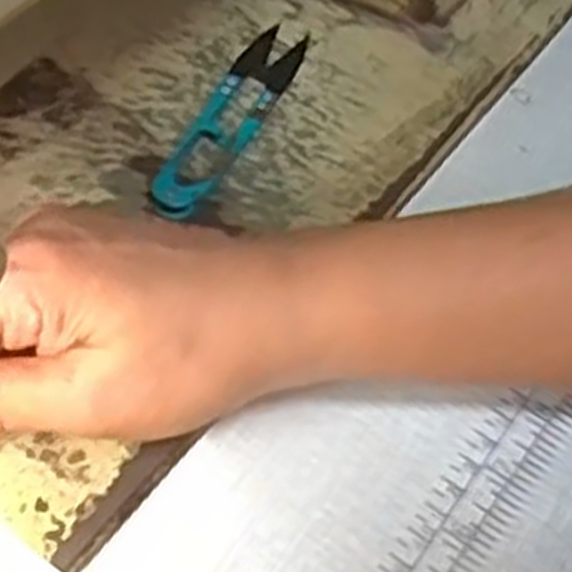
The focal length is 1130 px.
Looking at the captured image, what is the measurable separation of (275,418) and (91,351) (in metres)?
0.075

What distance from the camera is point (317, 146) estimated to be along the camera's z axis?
0.422m

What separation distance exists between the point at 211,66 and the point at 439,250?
0.492 feet

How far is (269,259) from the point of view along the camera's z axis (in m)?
0.334

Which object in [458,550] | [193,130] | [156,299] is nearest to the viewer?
[156,299]

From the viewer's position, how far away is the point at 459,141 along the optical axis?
43.0 centimetres

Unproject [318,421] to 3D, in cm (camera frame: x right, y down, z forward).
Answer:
(1.0, 4.2, 36.4)

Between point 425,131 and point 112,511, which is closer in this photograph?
point 112,511

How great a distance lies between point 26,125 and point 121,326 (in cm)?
13.6

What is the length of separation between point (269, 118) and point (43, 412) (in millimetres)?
161

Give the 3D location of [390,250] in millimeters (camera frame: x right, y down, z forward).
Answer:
(30, -11, 334)

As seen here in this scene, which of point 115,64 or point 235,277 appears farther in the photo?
point 115,64

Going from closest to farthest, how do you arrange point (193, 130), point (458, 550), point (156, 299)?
point (156, 299), point (458, 550), point (193, 130)

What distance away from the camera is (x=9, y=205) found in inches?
15.64

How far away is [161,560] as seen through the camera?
1.107 feet

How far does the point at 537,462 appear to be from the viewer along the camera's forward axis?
364mm

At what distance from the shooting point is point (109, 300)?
1.020 feet

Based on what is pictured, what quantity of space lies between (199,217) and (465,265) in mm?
112

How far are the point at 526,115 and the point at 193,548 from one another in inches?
8.33

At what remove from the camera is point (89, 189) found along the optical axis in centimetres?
40.2

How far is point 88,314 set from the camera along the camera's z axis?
311 millimetres

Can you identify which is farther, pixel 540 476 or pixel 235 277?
pixel 540 476

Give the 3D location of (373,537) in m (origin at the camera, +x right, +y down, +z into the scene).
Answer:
(0.026, 0.074, 0.346)
